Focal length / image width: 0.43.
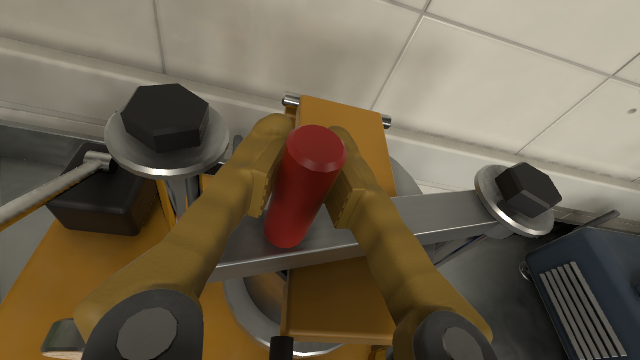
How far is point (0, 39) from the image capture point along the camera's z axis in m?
0.344

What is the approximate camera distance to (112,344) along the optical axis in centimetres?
4.7

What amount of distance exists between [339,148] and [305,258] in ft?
0.243

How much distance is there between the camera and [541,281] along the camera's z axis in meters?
0.622

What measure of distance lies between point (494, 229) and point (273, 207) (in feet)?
0.565

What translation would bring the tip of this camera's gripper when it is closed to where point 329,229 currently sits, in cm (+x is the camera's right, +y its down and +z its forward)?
(1.4, 4.2, 2.0)

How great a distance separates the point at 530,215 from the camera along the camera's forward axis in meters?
0.190

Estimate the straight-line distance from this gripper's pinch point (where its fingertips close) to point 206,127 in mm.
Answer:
62

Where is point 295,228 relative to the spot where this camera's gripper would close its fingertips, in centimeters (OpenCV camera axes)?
(-0.2, 3.6, -1.1)

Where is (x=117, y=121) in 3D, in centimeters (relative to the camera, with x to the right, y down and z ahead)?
(-10.3, -3.0, 14.6)

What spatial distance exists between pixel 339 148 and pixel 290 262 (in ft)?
0.251

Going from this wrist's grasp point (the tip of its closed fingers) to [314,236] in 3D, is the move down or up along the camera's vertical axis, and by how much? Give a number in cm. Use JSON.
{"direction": "down", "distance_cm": 4.5}

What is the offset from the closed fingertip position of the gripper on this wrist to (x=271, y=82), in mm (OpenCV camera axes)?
(-61, -125, 277)

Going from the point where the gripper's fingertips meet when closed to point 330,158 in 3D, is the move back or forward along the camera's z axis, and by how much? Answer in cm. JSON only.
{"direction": "back", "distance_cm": 4.0}

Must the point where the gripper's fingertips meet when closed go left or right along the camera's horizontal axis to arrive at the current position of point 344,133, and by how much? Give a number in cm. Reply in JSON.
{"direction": "right", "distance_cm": 1.9}

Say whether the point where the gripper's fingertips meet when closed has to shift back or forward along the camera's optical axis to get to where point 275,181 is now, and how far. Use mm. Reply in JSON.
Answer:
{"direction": "back", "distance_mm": 22}

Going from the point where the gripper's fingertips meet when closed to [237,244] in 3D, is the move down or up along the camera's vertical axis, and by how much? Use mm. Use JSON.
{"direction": "down", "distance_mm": 46}

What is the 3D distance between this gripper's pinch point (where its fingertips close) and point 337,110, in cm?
13.4

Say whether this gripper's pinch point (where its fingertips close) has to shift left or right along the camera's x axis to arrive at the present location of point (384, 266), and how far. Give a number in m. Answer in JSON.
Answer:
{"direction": "right", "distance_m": 0.029}

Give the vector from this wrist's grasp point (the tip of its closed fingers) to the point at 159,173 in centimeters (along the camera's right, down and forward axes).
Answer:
(-6.8, 1.2, 0.3)
